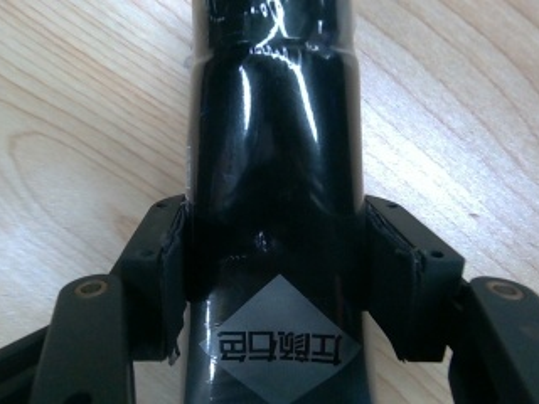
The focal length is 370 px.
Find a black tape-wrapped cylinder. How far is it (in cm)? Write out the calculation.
Pixel: (275, 196)
Edge pixels: (189, 202), (361, 202)
Size in pixels = 361 - 189 = 172 px
Real size ≈ 3.8 cm
Depth = focal length · real size / size in pixels = 370 · 3.8 / 172 = 8.2 cm
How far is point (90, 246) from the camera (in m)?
0.116
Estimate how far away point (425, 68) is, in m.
0.107
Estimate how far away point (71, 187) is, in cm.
11.5
